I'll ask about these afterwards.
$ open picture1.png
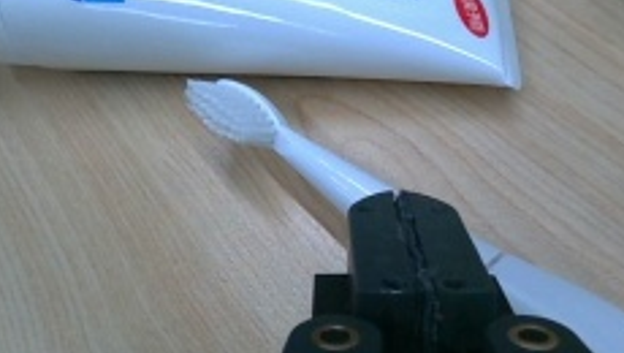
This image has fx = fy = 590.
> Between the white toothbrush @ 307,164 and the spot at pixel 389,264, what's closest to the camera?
the spot at pixel 389,264
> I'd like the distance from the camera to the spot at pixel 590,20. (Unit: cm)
15.5 cm
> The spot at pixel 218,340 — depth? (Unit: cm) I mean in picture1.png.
12.9 cm
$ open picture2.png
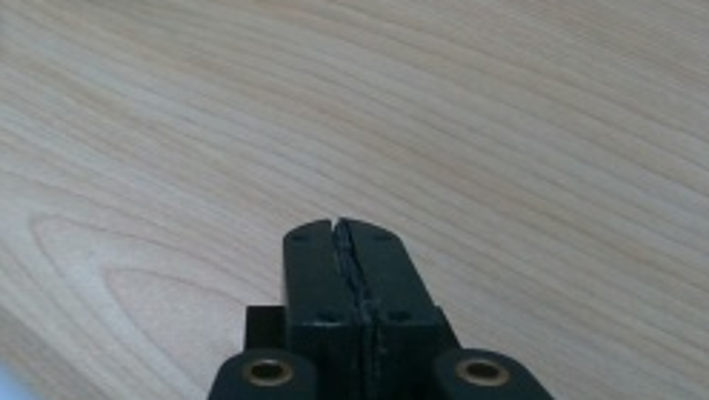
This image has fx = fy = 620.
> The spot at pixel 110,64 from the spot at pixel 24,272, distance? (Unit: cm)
7.5 cm
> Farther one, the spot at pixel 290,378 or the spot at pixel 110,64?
the spot at pixel 110,64
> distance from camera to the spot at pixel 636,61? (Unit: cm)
20.9 cm
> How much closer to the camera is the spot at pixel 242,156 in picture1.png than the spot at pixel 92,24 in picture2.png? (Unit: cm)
5.0 cm
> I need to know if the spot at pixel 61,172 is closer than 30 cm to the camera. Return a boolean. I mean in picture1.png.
true
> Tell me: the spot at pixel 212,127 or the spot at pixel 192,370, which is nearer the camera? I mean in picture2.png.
the spot at pixel 192,370
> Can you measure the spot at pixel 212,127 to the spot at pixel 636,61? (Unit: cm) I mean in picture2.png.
13.5 cm
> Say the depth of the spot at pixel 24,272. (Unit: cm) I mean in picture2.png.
15.3 cm
